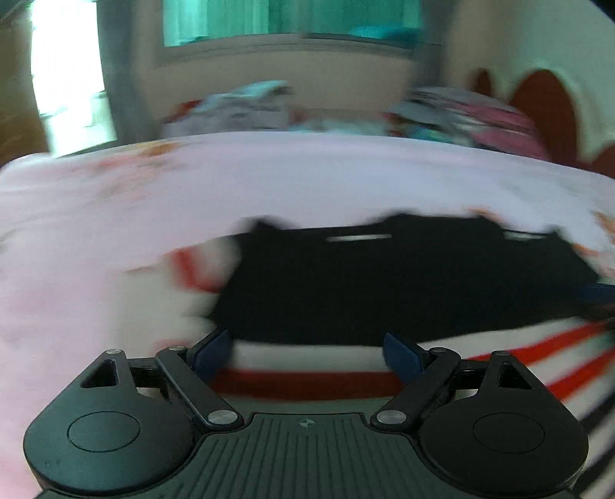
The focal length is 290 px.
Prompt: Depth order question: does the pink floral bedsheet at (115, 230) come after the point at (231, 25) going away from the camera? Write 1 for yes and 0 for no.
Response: 0

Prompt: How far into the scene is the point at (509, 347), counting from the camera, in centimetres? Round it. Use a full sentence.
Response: The point at (509, 347) sits 15 cm from the camera.

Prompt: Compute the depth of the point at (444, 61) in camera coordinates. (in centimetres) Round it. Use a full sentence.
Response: The point at (444, 61) is at a depth of 131 cm.

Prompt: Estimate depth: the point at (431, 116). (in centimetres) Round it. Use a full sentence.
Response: The distance from the camera to the point at (431, 116) is 100 cm.

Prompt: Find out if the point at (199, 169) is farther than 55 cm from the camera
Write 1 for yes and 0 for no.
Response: 0

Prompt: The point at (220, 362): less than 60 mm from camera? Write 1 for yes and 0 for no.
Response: 0

